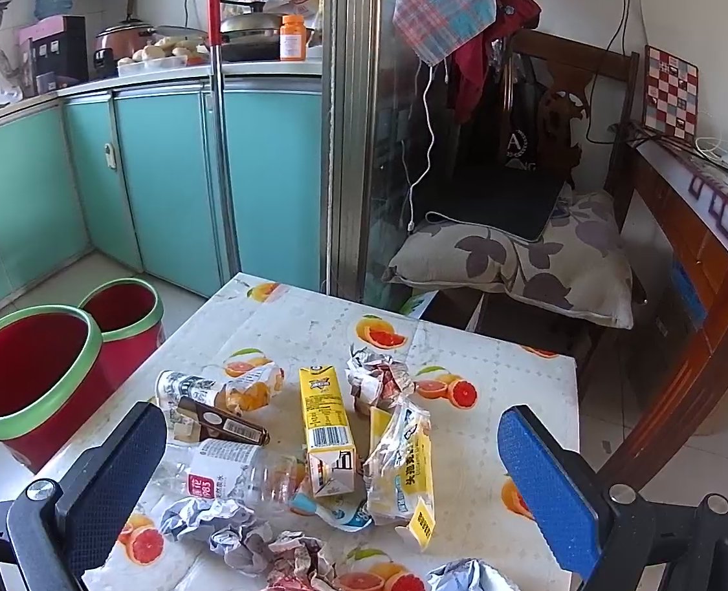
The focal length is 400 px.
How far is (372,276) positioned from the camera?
740mm

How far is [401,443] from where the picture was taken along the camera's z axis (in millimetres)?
336

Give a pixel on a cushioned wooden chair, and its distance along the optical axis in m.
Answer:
[520,256], 0.717 m

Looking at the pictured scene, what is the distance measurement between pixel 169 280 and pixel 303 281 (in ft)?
1.986

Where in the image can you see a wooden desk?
(714, 256)

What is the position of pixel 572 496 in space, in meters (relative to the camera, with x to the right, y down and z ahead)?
(0.046, 0.043, 0.070)

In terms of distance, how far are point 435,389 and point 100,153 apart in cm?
134.4

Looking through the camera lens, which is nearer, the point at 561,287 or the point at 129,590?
the point at 129,590

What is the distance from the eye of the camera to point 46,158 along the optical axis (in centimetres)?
113.1

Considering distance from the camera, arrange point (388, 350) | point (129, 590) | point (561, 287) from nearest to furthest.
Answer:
point (129, 590)
point (388, 350)
point (561, 287)

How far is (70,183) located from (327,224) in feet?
4.543

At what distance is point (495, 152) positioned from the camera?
1051mm

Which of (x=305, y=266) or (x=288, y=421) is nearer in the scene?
(x=288, y=421)

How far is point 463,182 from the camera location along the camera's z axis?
956 mm

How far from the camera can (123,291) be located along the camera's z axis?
0.933 metres

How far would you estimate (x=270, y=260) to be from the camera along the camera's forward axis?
1.033m

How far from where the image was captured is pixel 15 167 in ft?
3.312

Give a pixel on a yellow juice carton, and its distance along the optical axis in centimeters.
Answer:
[326,424], 32.2 centimeters

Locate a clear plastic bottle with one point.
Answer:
(229, 479)

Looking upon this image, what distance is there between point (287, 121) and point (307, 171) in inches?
4.73

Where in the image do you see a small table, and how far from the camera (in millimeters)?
[261, 321], 548 millimeters

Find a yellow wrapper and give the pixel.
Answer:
[404, 463]

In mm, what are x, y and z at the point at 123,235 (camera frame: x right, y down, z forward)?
(-897, -229, 1294)
